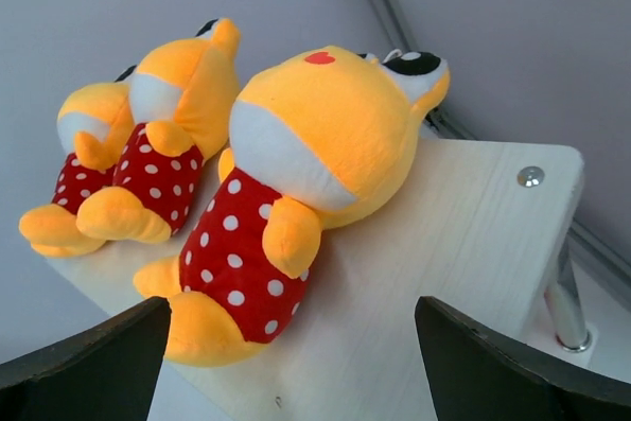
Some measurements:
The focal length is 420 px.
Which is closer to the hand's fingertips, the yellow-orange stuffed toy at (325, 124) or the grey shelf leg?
The yellow-orange stuffed toy.
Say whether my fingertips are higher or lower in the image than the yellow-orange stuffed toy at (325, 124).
Lower.
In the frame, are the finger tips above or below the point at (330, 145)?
Below.
